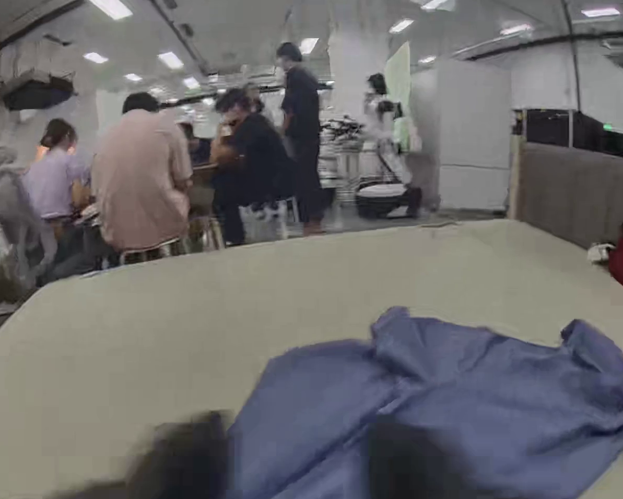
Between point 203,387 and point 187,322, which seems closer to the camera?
point 203,387

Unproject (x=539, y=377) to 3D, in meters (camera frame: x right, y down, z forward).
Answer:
(0.332, 0.168, 0.319)

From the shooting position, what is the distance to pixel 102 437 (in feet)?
0.888

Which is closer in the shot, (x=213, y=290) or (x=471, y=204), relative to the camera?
(x=213, y=290)

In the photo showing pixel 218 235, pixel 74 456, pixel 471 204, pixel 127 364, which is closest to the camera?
pixel 74 456

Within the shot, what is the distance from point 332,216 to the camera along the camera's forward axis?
3.403 m

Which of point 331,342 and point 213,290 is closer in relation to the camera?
point 331,342

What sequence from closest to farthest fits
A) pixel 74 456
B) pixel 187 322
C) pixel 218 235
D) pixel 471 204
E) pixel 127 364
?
pixel 74 456 < pixel 127 364 < pixel 187 322 < pixel 218 235 < pixel 471 204

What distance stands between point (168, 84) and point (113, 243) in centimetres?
684.1

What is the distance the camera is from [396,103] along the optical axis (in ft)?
8.915

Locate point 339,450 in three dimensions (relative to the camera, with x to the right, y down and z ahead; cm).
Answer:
(3.3, 21.0, 26.5)

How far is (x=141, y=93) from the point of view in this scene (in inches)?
48.98

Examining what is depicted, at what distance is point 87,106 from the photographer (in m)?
4.516

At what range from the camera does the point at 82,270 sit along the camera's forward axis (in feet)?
4.221

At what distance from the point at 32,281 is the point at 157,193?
0.871m

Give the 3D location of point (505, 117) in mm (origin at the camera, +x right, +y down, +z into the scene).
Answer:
(2204, -1569, 2772)

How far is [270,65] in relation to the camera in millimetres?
6454

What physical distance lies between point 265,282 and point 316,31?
280.79 inches

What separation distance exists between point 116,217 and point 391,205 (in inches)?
99.10

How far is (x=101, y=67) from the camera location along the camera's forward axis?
16.224 feet

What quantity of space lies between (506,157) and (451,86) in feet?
3.361

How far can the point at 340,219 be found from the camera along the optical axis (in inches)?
128.65

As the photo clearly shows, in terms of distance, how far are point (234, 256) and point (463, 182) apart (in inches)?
118.77
